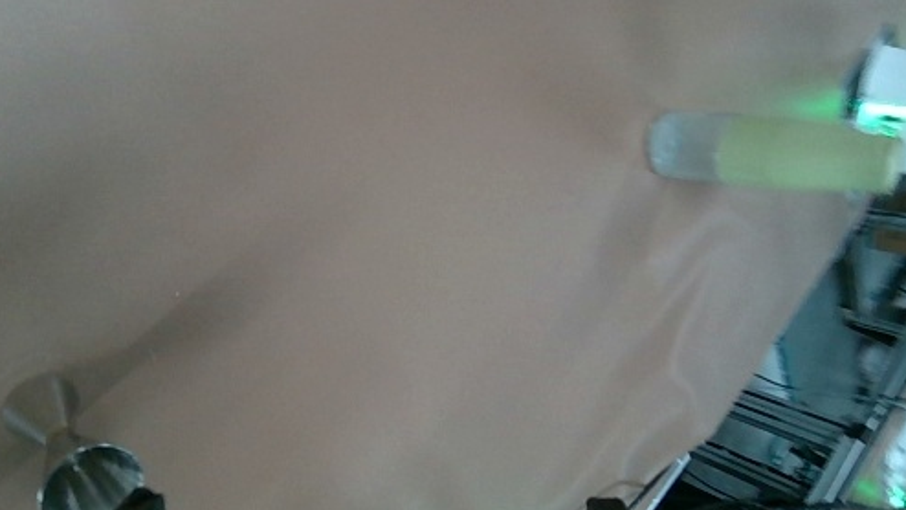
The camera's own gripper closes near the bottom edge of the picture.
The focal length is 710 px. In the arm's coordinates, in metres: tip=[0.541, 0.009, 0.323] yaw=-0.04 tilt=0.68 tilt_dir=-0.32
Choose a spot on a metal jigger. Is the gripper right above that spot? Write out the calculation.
Metal jigger: at (72, 461)
Going straight down, the gripper lands at: (63, 234)
Gap right in the image ≈ -0.030 m
Gap up in the image ≈ -0.088 m
Image right, in the arm's axes = (cos(yaw), sin(yaw)) = (cos(-0.04), sin(-0.04)) = (0.999, -0.040)
Image up, in the arm's axes = (-sin(yaw), cos(yaw)) = (0.040, 0.999)
Move = gap right × image right + gap up × image up = -0.030 × (0.999, -0.040) + (-0.088) × (0.040, 0.999) = (-0.033, -0.087) m
New position = tip + move = (0.541, 0.009) + (-0.033, -0.087) = (0.508, -0.078) m
Length of the move = √((-0.033)² + (-0.087)²) = 0.093 m
Lined up (within 0.02 m)? 0.093 ≥ 0.02, so no
